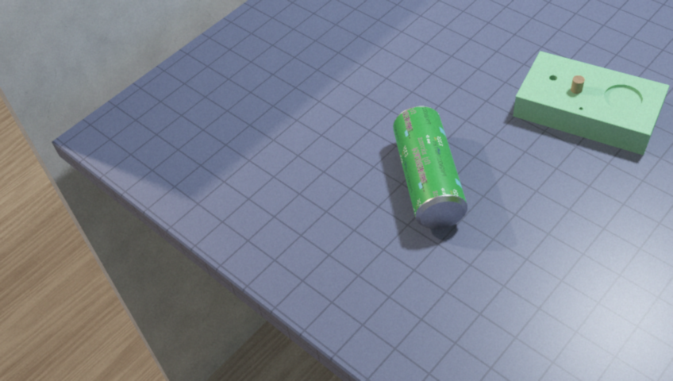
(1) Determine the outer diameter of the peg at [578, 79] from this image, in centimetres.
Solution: 1.3
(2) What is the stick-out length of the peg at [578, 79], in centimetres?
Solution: 1.6
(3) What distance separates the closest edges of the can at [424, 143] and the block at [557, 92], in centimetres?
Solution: 8.9
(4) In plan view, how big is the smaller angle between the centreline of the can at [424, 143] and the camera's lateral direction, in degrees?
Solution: 82
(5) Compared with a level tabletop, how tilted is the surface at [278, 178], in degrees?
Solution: 0
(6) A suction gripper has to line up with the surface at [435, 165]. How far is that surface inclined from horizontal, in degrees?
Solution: 4
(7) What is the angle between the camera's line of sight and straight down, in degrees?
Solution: 39
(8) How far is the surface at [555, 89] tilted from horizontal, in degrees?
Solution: 0
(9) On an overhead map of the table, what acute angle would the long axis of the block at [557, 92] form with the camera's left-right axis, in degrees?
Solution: 28
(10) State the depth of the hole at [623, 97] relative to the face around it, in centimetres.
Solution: 0.4
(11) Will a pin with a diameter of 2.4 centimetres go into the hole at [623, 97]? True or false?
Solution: True.
